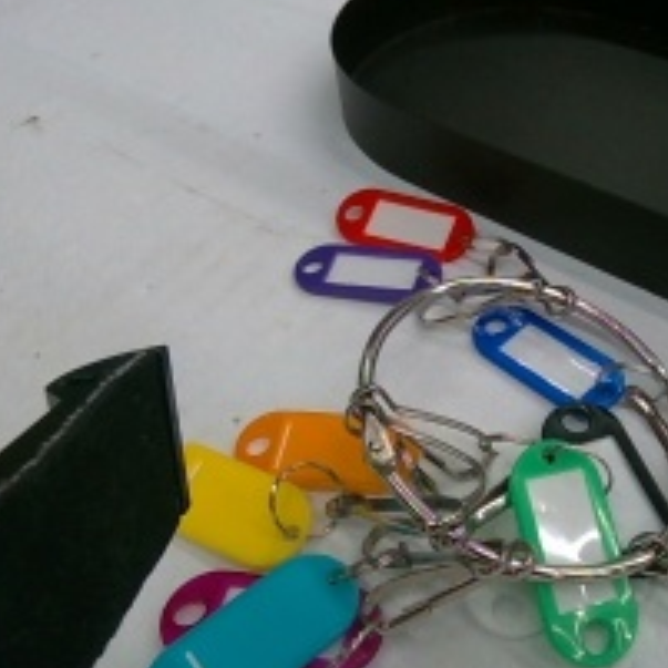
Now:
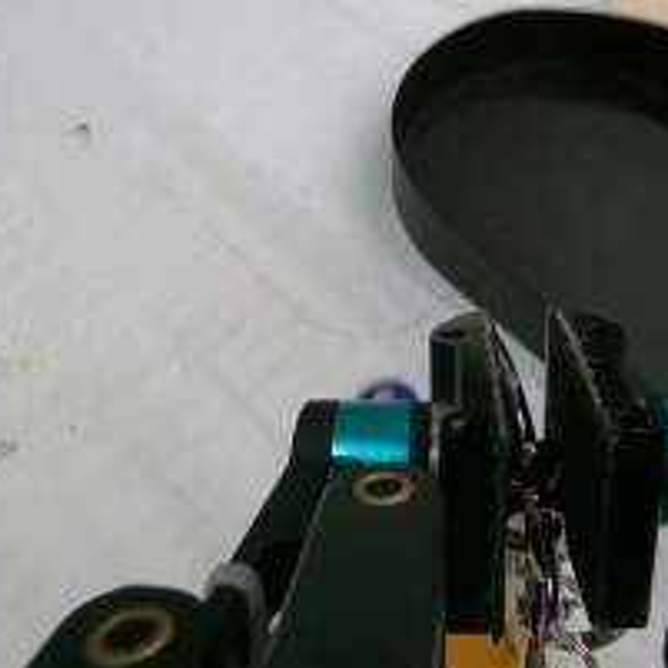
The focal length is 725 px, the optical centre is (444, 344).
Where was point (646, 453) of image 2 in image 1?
on the gripper
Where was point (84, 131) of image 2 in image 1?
[33, 121]
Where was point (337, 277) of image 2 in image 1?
[298, 194]
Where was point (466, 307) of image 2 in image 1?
[432, 199]
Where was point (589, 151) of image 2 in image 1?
[531, 69]
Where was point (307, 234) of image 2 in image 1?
[263, 166]
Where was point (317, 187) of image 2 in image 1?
[269, 130]
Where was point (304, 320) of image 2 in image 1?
[269, 232]
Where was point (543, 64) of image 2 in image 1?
[473, 11]
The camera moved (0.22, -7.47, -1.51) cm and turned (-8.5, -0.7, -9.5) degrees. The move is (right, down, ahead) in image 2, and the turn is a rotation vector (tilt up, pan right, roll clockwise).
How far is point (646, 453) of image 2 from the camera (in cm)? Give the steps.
Same point in image 1: it moves with the camera, so can't triangulate
Estimated depth ≈ 7.9 cm
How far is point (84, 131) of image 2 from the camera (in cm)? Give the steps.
Same point in image 1: (33, 121)
Lens distortion: small
With the camera's turn undone = (33, 121) rotated by (8.5, 0.7, 9.5) degrees = (72, -71)
Parallax in y = -71 - 131 = -202 px
Pixels from centre = -71 - 344 = -415 px
Depth = (focal length × move down - pixels from centre × move ahead) / parallax = (725 × (-7.47) - (-415) × (-1.51)) / (-202) = (-5415.75 - 626.65) / (-202) = -6042.4 / (-202) = 29.9 cm
